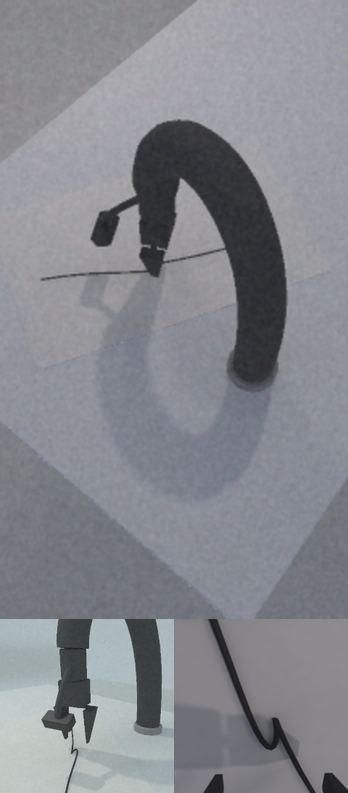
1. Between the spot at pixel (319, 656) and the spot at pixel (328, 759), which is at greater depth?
The spot at pixel (328, 759) lies farther out.
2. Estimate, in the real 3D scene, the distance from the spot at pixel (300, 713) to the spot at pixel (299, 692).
roughly 1.5 cm
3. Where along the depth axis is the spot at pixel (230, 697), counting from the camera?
Estimated at 11.4 cm.
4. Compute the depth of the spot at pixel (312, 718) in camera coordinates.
It's 12.3 cm away.
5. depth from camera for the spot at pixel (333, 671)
About 10.8 cm from the camera.
